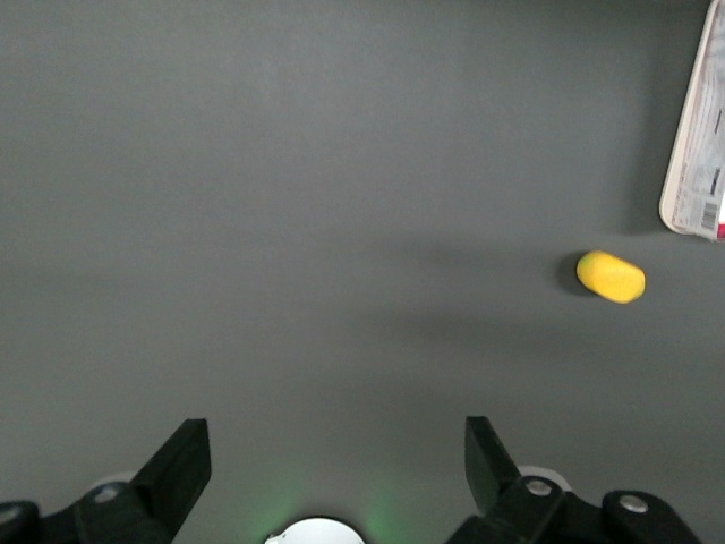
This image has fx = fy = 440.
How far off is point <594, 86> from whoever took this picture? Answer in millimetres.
approx. 489 mm
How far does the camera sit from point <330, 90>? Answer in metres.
approx. 0.50 m
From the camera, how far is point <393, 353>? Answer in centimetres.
approx. 61 cm
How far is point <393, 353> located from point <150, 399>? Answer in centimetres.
approx. 37 cm
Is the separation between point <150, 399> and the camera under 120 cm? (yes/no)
yes
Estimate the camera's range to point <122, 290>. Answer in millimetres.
approx. 590 mm
